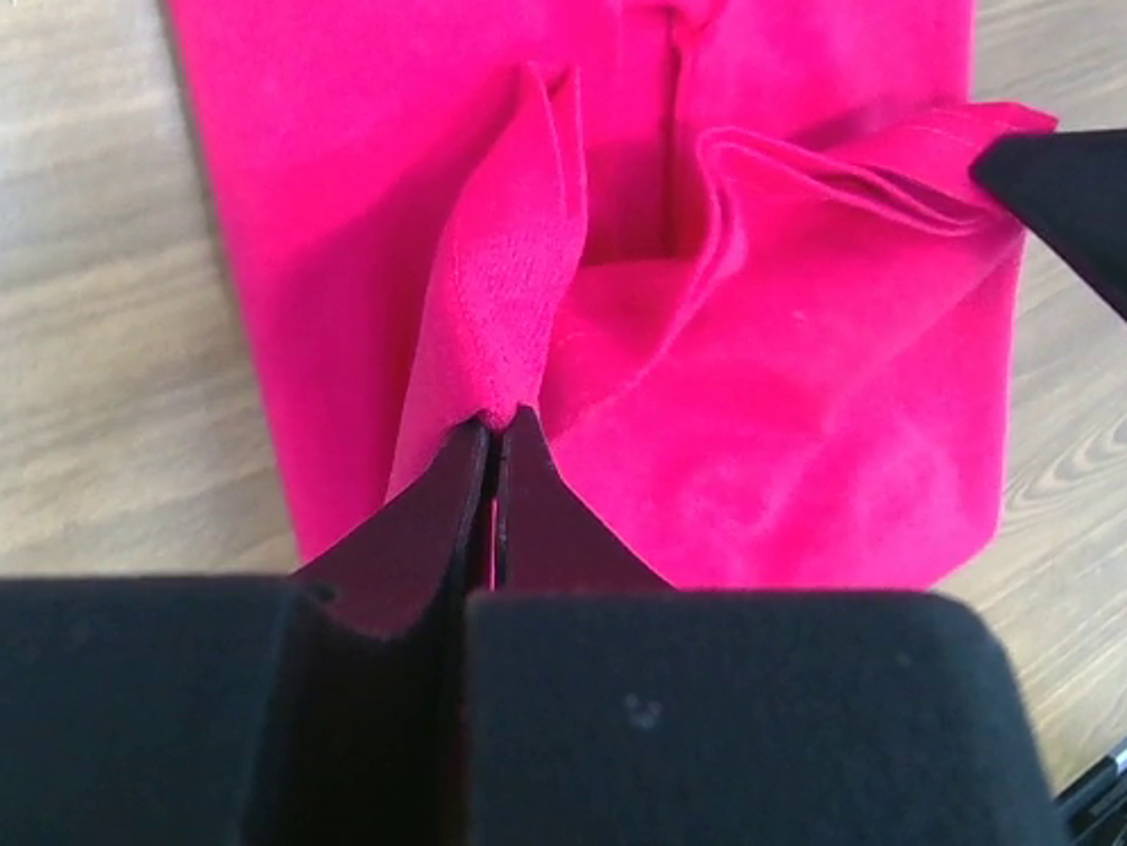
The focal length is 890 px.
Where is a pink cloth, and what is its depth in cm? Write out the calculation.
Location: (579, 51)
Endpoints: (209, 171), (964, 171)
Apparent size = 964 - 209 = 755 px
True size ~ 17.6 cm
Distance from the camera = focal length * true size / apparent size = 890 * 17.6 / 755 = 20.7 cm
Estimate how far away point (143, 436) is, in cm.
19.2
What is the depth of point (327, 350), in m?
0.201
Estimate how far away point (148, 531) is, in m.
0.197
